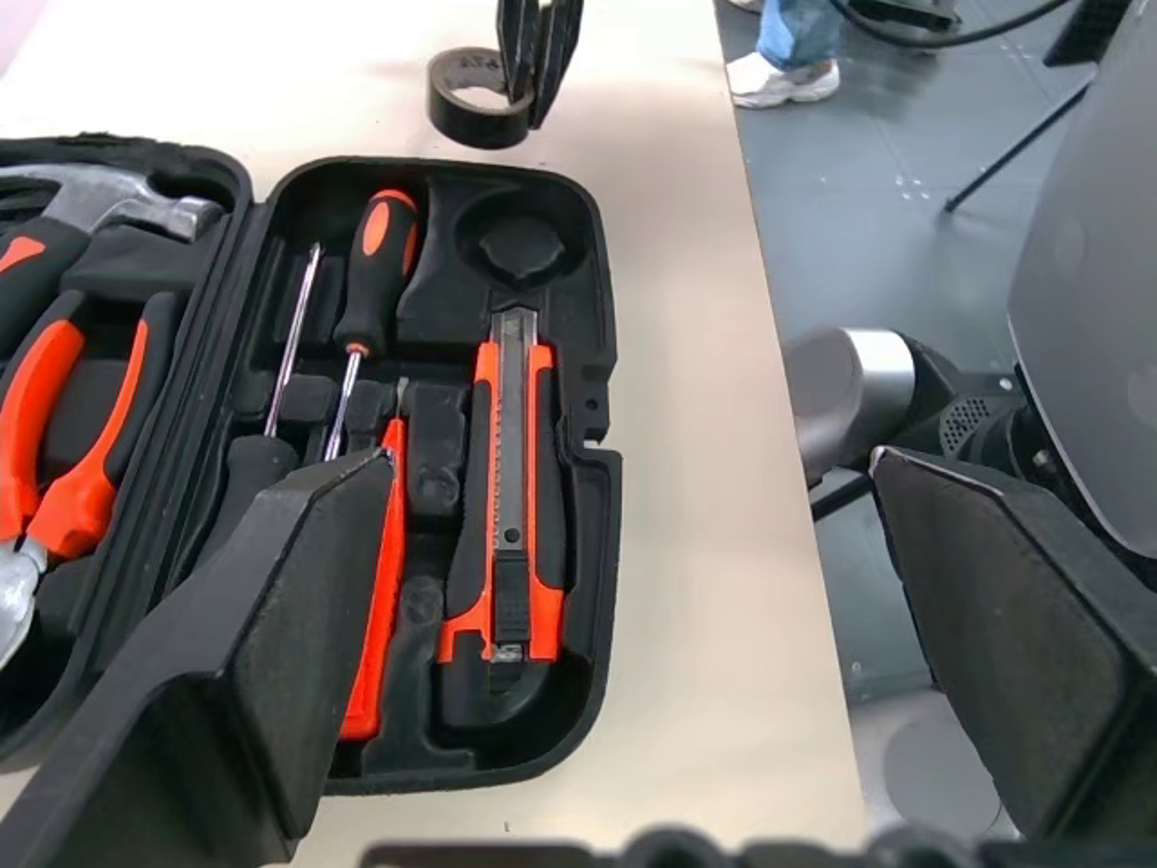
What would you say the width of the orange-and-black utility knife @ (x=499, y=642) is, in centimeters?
About 3 centimeters.

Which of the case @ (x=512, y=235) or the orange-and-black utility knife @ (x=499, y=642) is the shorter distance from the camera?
The orange-and-black utility knife.

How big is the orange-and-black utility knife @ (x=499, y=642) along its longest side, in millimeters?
About 139 millimeters.

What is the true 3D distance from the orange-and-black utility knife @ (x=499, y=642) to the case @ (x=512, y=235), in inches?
About 7 inches.

